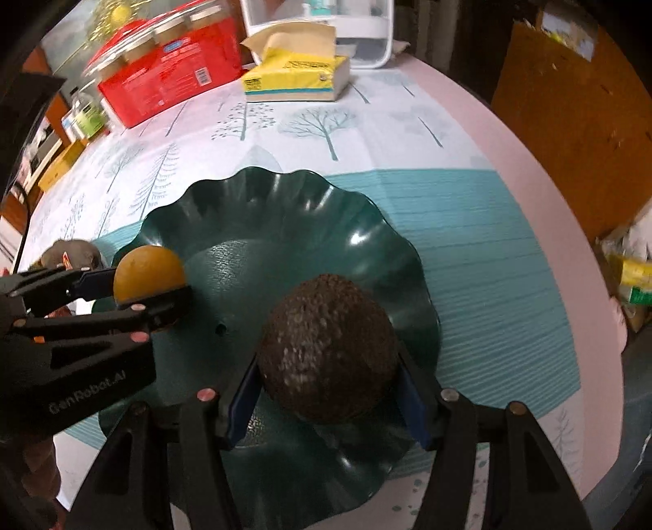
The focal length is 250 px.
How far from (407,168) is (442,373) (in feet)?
0.569

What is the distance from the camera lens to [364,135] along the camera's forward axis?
227 mm

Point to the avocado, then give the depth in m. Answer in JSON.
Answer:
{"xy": [328, 352], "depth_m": 0.081}

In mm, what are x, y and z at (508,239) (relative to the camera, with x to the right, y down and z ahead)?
(153, -34, 167)

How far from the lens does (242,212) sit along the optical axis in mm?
173

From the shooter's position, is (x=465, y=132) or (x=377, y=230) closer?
(x=377, y=230)

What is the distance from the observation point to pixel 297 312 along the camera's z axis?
8.9 centimetres

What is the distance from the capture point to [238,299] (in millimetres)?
151

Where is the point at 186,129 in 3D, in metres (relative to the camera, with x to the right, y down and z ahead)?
(-0.207, -0.224, 0.275)

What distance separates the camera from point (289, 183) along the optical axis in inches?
6.58

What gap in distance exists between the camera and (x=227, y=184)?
17.1 cm

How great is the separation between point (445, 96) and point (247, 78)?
0.299m

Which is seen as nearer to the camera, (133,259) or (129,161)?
(133,259)

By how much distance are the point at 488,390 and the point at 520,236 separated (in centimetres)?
13.6

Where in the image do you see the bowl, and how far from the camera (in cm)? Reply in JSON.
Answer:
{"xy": [285, 212], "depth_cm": 16.9}

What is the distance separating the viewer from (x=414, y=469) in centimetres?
10.7

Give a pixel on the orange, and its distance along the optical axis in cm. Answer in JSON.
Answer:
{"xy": [149, 272], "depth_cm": 11.4}

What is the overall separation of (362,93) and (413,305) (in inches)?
12.35

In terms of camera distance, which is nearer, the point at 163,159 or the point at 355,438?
the point at 355,438

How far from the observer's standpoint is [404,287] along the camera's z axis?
0.132 metres
